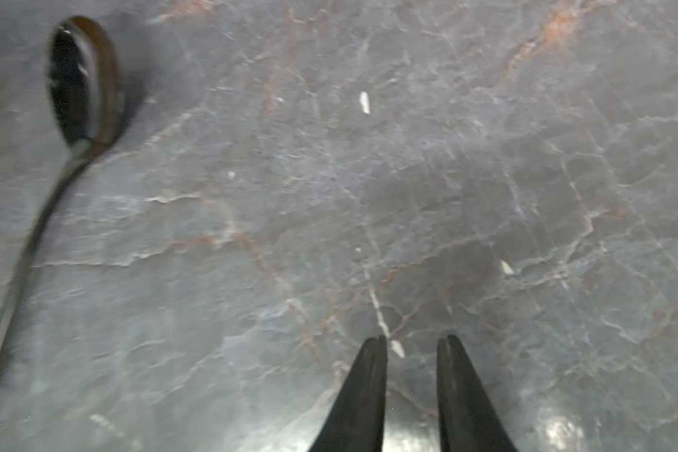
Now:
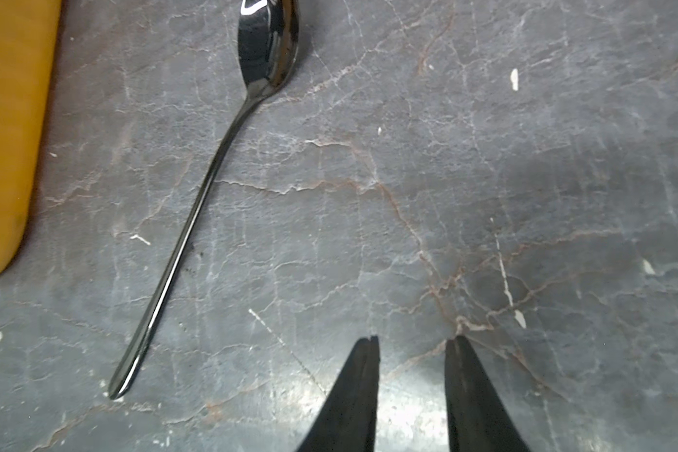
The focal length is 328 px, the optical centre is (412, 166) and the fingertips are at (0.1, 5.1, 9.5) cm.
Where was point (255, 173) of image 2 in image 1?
[89, 247]
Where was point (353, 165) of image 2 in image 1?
[205, 218]
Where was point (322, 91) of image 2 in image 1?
[163, 140]
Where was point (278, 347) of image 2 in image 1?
out of view
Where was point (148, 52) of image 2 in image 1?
out of view
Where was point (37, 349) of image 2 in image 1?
out of view
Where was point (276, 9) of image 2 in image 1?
[88, 56]
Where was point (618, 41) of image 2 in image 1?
[453, 55]
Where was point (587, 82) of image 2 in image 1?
[431, 96]
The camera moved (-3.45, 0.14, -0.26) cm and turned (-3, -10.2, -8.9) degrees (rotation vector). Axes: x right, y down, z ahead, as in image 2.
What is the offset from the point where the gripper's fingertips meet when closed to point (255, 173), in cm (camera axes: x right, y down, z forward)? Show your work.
Match in image 1: (89, 247)
Lens distortion: small
Corrected for the turn = (89, 247) rotated by (3, 10.2, 8.9) degrees = (184, 180)
Shift in x = 184 - 255 = -71 px
Pixels from centre = 184 - 412 = -228 px
Depth = (focal length * move right - pixels from centre * move ahead) / shift = (328 * (-3.45) - (-228) * (-0.26)) / (-71) = (-1131.6 - 59.28) / (-71) = -1190.88 / (-71) = 16.8 cm
Right of the camera = (x - centre x) * depth / focal length = (255 - 412) * 16.8 / 328 = -8.0 cm
Down from the camera = (y - centre y) * depth / focal length = (173 - 166) * 16.8 / 328 = 0.4 cm
From the fingertips = (right, down, depth) - fingertips = (-8.0, 0.4, 16.8) - (0.1, 5.1, 9.5) = (-8.1, -4.7, 7.3) cm
Is that point where the fingertips would close? no
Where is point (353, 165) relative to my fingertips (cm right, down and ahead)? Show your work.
Match in image 1: (205, 218)
Lens distortion: small
Corrected for the turn = (205, 218) rotated by (3, 10.2, 8.9) degrees = (276, 171)
Shift in x = 276 - 353 = -77 px
Pixels from centre = 276 - 412 = -136 px
Depth = (focal length * move right - pixels from centre * move ahead) / shift = (328 * (-3.45) - (-136) * (-0.26)) / (-77) = (-1131.6 - 35.36) / (-77) = -1166.96 / (-77) = 15.2 cm
Right of the camera = (x - centre x) * depth / focal length = (353 - 412) * 15.2 / 328 = -2.7 cm
Down from the camera = (y - centre y) * depth / focal length = (165 - 166) * 15.2 / 328 = 0.0 cm
From the fingertips = (right, down, depth) - fingertips = (-2.7, 0.0, 15.2) - (0.1, 5.1, 9.5) = (-2.8, -5.1, 5.7) cm
Is that point where the fingertips would close? no
